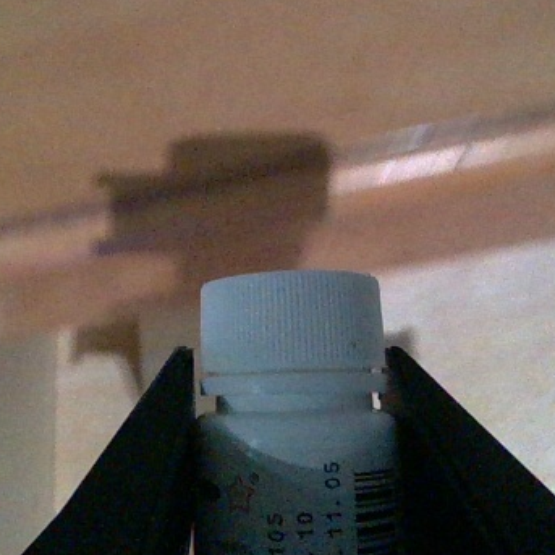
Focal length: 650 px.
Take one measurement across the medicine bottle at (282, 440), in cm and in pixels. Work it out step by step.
Real span ≈ 2.5 cm
Opposite edges: (198, 440), (394, 440)
Span in the image = 394 - 198 = 196 px
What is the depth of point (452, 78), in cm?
18.1
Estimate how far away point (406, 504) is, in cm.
8.7
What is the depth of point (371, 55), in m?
0.19
